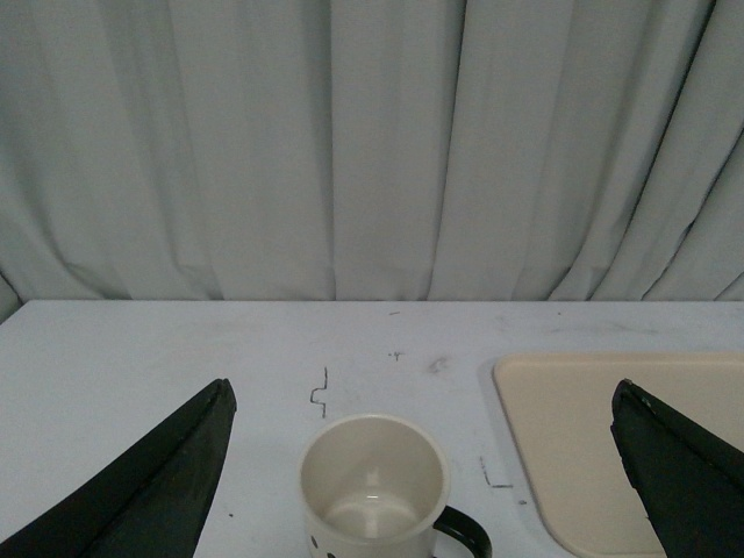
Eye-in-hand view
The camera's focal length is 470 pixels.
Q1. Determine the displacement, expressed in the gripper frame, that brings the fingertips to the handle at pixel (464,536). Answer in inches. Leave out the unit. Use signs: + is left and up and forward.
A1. [-1.8, -7.5, 3.2]

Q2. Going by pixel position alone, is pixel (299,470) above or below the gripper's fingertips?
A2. Below.

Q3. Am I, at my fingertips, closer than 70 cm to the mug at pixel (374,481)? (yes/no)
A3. Yes.

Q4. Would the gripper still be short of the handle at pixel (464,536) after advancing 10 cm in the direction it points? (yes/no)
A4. No.

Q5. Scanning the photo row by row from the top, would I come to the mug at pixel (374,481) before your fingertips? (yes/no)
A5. No.

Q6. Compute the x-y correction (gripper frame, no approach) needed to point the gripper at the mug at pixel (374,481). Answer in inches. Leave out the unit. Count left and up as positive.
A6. [0.2, -9.5]

